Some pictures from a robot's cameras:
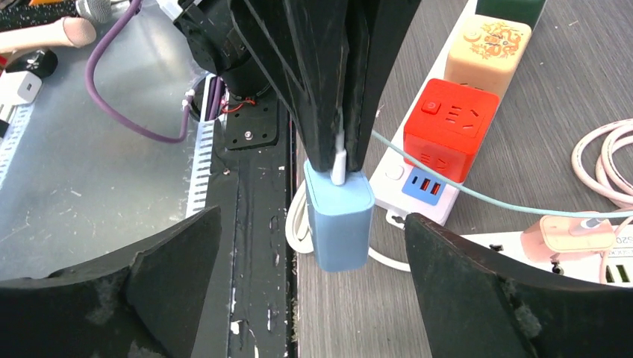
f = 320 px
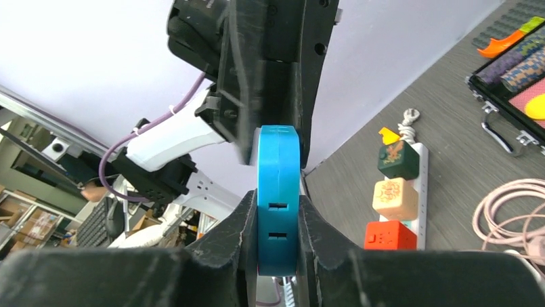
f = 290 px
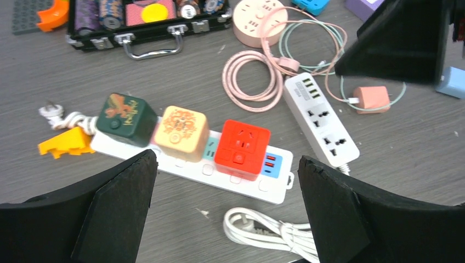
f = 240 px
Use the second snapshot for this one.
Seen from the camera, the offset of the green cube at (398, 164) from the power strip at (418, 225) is 2.4 cm left, 10.4 cm up and 2.7 cm forward.
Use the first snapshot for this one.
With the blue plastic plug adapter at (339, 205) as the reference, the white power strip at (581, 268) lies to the right in the picture.
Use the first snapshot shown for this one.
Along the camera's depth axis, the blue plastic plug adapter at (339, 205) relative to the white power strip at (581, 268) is closer.
